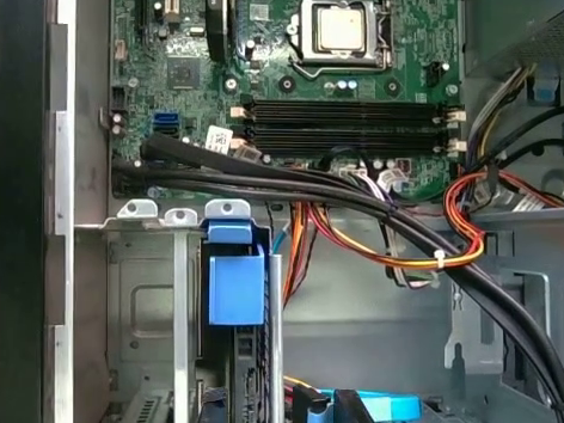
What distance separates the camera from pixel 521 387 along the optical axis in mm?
341

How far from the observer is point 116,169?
11.76 inches

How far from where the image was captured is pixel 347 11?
334 mm

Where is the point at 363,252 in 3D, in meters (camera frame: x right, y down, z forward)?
(0.044, 0.023, 0.260)

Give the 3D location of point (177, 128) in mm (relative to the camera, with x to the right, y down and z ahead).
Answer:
(-70, -56, 315)

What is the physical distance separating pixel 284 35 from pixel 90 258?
19.9 centimetres

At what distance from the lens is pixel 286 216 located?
28.2 centimetres

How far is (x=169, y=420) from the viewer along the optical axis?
27.4cm

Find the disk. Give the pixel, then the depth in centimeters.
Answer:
[251,406], 18.4 centimeters

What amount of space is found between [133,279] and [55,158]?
6.85 inches

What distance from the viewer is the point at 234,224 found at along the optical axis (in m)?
0.181

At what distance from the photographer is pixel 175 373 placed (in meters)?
0.178

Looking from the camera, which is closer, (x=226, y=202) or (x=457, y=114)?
(x=226, y=202)

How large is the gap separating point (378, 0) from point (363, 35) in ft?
0.095

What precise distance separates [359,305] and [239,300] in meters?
0.185

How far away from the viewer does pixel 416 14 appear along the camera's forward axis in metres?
0.346

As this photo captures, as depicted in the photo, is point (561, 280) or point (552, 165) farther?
point (552, 165)

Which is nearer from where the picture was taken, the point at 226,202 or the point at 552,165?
the point at 226,202
